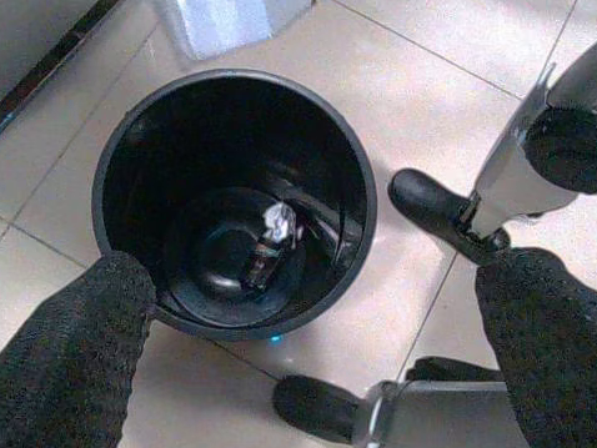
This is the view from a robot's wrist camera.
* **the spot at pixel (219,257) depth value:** 70.0 cm
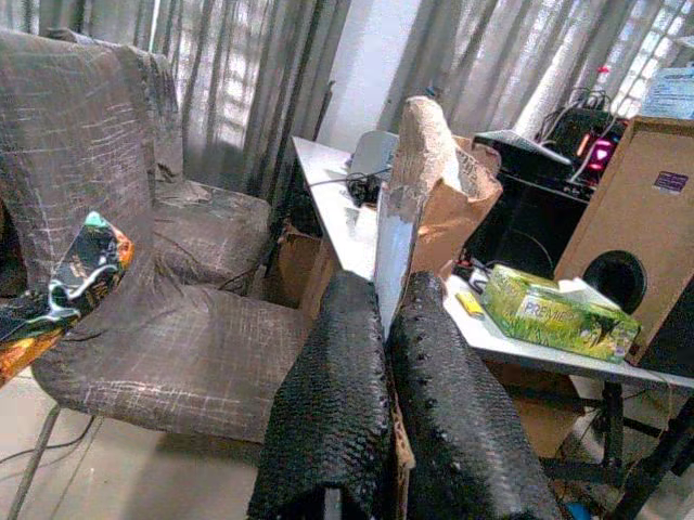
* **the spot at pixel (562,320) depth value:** 64.0 cm
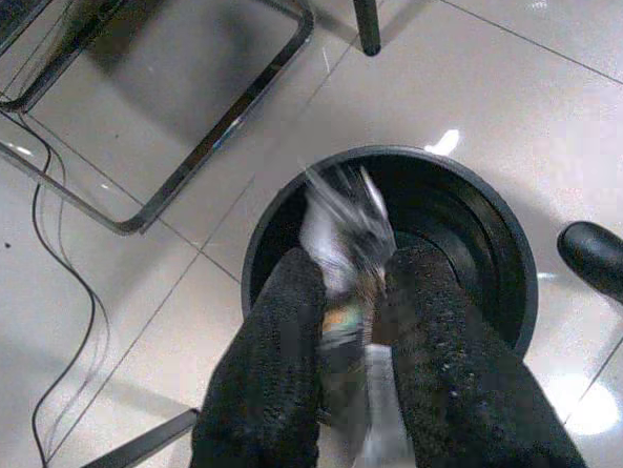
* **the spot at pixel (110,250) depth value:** 75.5 cm
